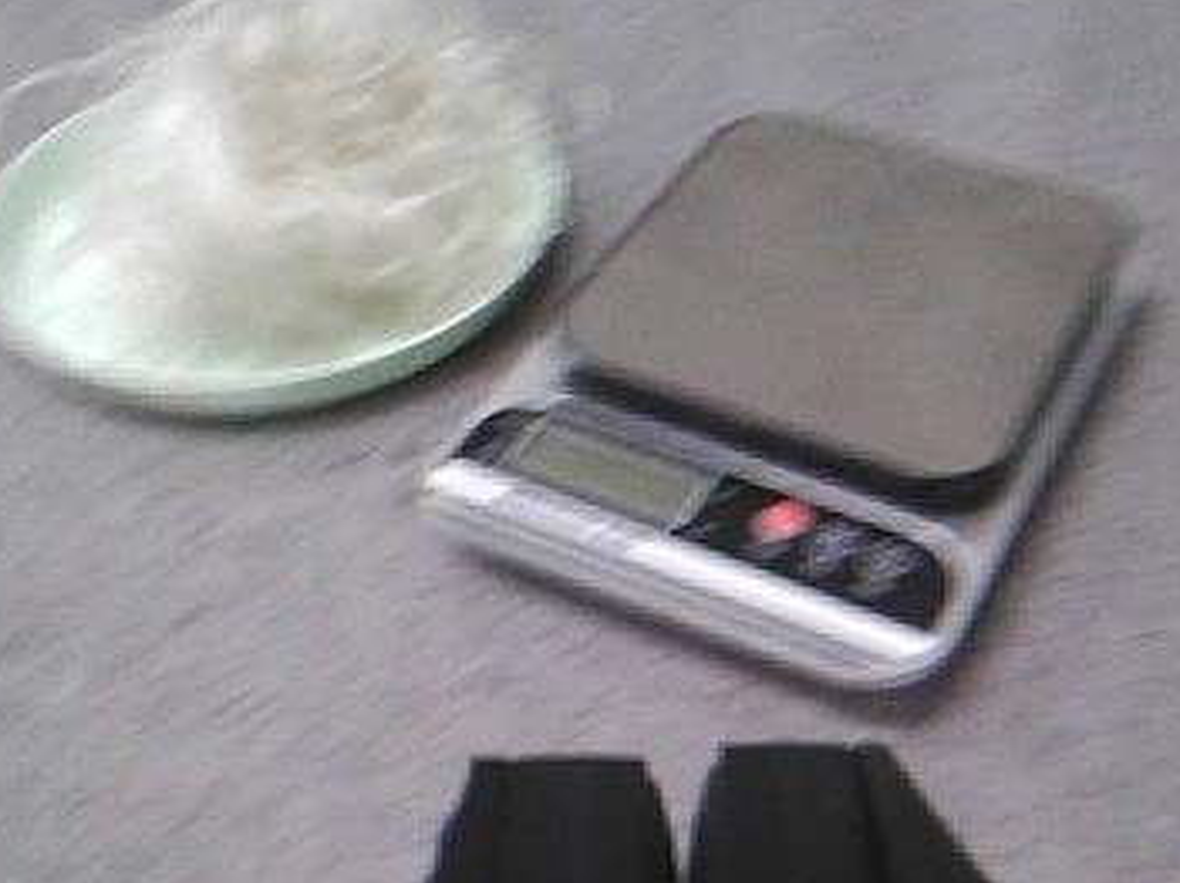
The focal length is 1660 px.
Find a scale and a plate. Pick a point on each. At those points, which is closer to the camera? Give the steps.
Scale: pixel (800, 406), depth ~ 44.1 cm
Plate: pixel (35, 197), depth ~ 55.1 cm
Compare the depths: 44.1 < 55.1
Closer to the camera: scale
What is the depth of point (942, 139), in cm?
60.7
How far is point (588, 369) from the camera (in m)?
0.457
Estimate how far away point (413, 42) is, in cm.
52.8
